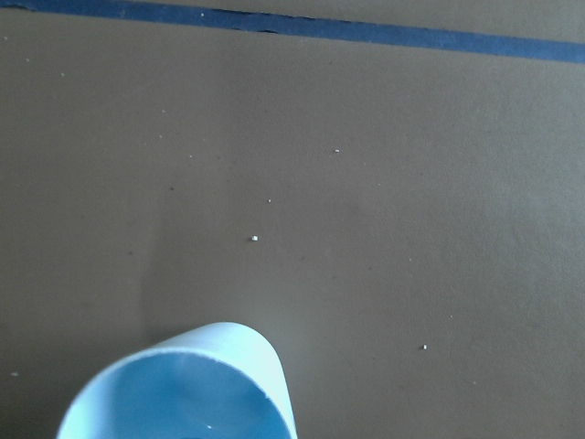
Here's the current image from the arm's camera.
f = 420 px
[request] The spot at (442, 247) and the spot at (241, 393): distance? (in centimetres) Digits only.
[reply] 12.4
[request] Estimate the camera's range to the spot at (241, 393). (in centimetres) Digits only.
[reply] 21.1
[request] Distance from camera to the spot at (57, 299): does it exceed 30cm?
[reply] No.
